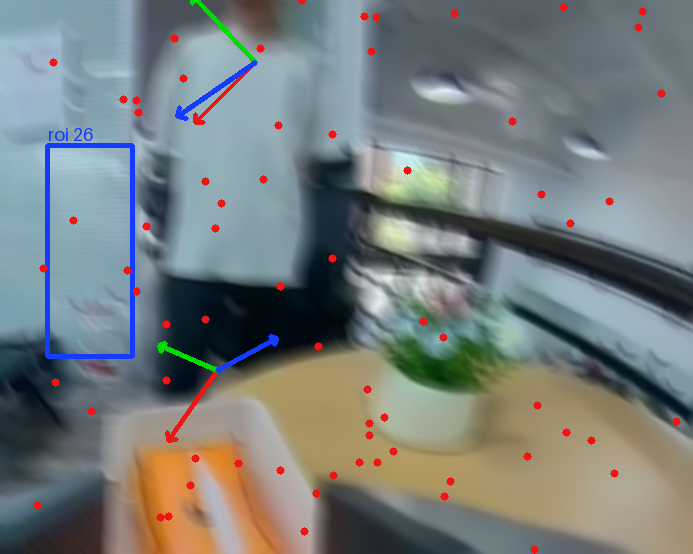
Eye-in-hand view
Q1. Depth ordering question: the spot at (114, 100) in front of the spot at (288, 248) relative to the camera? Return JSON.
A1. {"estimate": false}

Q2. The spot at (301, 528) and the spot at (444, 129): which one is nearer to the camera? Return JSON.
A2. {"estimate": "spot at (301, 528)"}

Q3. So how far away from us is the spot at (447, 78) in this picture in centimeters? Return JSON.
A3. {"estimate_cm": 296.3}

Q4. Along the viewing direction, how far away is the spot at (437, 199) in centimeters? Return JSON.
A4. {"estimate_cm": 498.5}

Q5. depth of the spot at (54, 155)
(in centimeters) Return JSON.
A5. {"estimate_cm": 91.9}

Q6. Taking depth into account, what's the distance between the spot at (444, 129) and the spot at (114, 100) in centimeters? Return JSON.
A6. {"estimate_cm": 413.3}

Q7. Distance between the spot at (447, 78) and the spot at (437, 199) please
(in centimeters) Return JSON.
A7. {"estimate_cm": 215.2}

